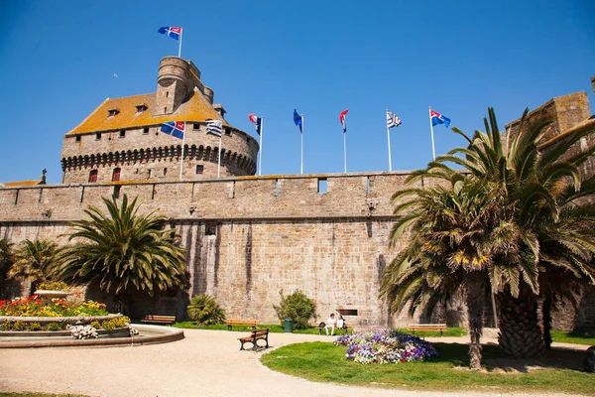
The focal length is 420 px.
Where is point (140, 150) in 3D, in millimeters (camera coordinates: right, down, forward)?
(-12602, -3856, 33344)

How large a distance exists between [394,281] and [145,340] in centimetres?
727

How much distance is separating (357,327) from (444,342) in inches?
191

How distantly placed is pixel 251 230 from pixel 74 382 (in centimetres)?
1253

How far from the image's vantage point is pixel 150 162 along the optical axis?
33.2 m

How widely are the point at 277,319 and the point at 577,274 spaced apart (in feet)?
39.3

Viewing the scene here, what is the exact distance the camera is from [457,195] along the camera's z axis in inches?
382

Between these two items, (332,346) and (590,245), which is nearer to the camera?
(590,245)

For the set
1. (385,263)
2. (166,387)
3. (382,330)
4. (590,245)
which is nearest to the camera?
(166,387)

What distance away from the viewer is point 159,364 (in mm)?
8992

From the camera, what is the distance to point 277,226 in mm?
19062

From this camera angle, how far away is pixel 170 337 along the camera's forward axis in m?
12.9

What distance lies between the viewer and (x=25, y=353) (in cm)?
938

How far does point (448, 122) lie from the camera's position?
23.1 metres

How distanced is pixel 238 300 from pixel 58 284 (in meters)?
7.43

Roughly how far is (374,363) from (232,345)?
4.74 m

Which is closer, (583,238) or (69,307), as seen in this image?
(583,238)

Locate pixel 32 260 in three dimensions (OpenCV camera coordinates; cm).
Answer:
(-1271, 297, 1992)

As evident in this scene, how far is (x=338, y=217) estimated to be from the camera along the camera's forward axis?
18.5m

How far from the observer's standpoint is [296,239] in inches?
738

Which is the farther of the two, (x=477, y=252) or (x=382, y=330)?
(x=382, y=330)

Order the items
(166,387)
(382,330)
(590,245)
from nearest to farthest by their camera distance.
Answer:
(166,387)
(590,245)
(382,330)

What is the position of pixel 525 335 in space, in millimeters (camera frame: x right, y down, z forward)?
(5353, 3230, 9781)
